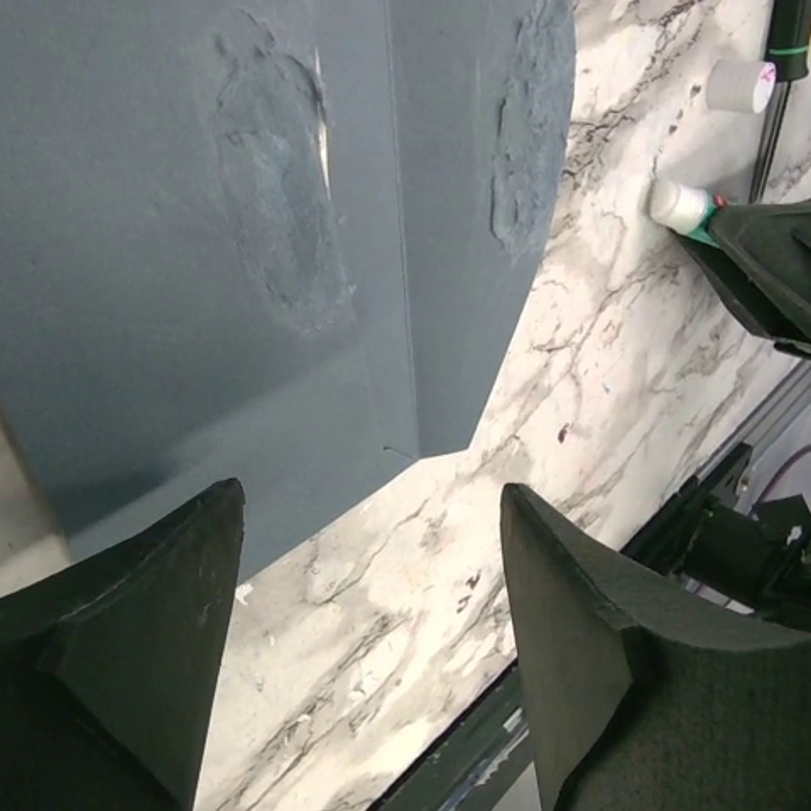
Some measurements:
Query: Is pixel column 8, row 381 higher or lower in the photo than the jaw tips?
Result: Higher
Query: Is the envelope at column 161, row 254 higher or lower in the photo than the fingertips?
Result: Higher
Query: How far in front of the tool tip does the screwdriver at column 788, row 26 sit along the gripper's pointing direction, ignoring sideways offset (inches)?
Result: Approximately 9.7 in
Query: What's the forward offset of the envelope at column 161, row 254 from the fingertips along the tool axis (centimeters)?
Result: Approximately 3.2 cm
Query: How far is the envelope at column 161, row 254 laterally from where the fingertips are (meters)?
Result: Left by 0.043 m
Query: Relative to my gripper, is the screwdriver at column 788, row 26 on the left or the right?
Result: Right
